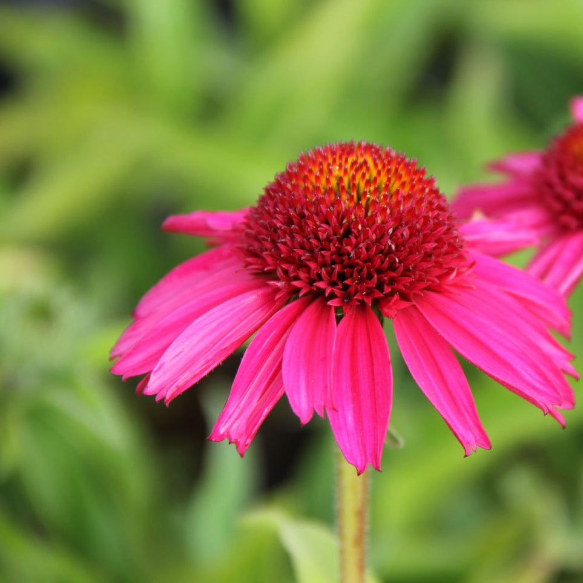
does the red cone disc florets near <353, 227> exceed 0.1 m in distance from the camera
Yes.
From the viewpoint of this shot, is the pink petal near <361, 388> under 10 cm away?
No.
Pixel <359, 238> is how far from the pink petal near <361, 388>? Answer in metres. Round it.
Approx. 0.03 m.
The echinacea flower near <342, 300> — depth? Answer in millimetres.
Approx. 225 mm.
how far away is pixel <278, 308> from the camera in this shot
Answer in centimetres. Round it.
Approx. 23 cm.
